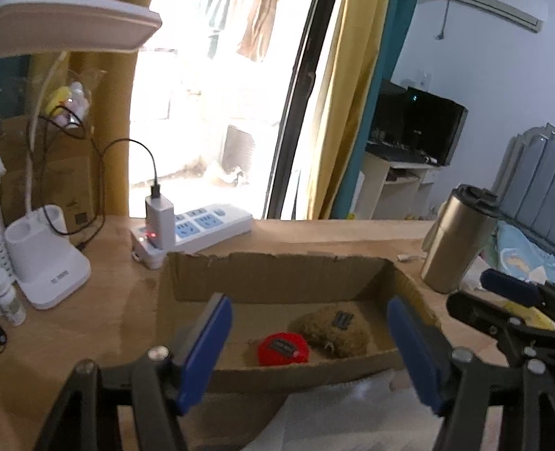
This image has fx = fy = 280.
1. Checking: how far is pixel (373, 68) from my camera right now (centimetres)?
Its depth is about 88.3 cm.
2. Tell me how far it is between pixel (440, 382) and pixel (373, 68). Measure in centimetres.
My estimate is 109.4 cm.
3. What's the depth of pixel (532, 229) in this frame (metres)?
The camera is 1.395 m from pixel (532, 229).
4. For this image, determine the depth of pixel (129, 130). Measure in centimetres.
Close to 43.1 cm.
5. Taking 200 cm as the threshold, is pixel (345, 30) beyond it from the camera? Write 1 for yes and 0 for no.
0
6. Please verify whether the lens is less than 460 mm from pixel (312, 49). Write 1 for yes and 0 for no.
0
